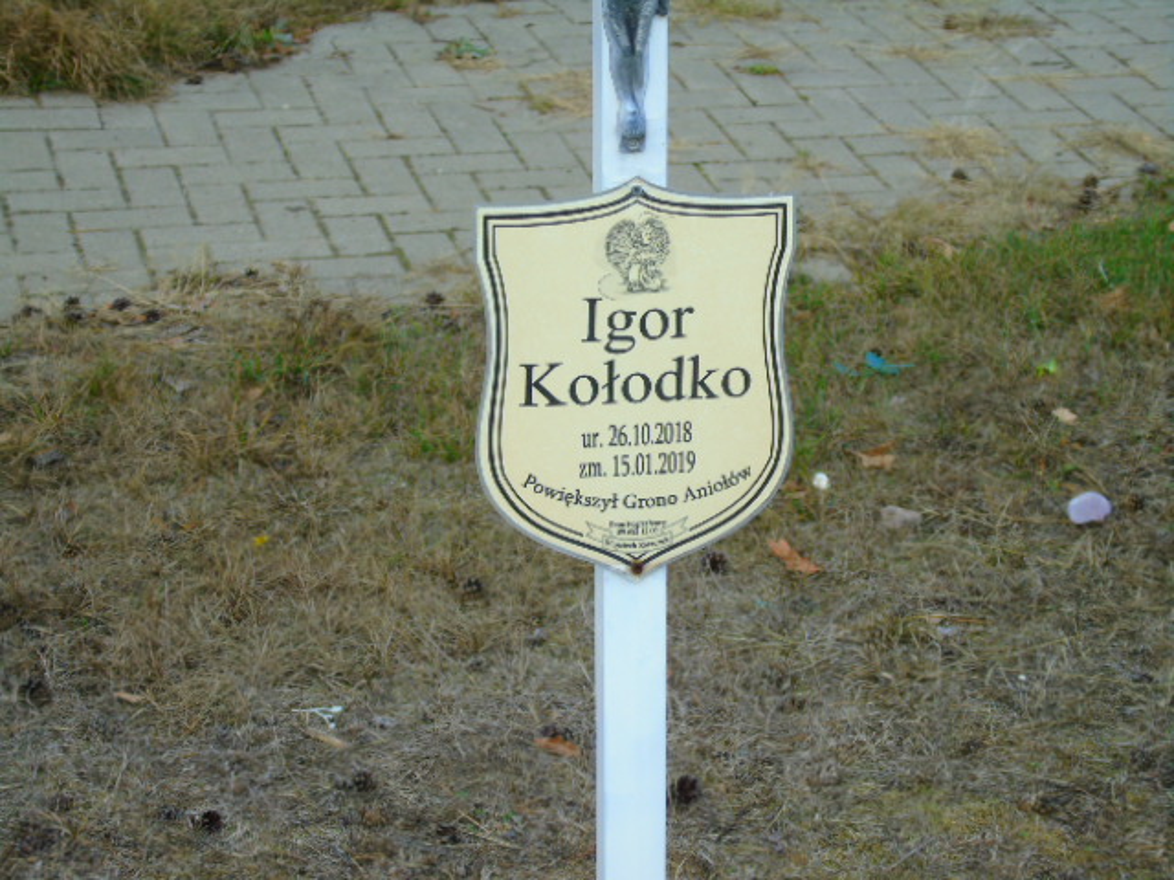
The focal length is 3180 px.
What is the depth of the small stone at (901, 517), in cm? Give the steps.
Endpoints: (880, 516), (922, 520)
Physical size: about 5.5 cm
Apparent size = sqrt((922 - 880)^2 + (520 - 516)^2) = 42 px
Distance from the camera = focal length * physical size / apparent size = 3180 * 5.5 / 42 = 416.4 cm
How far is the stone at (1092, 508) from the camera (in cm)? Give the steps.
Endpoints: (1066, 508), (1112, 508)
Physical size: about 6.1 cm
Apparent size = 1112 - 1066 = 46 px
Distance from the camera = focal length * physical size / apparent size = 3180 * 6.1 / 46 = 421.7 cm
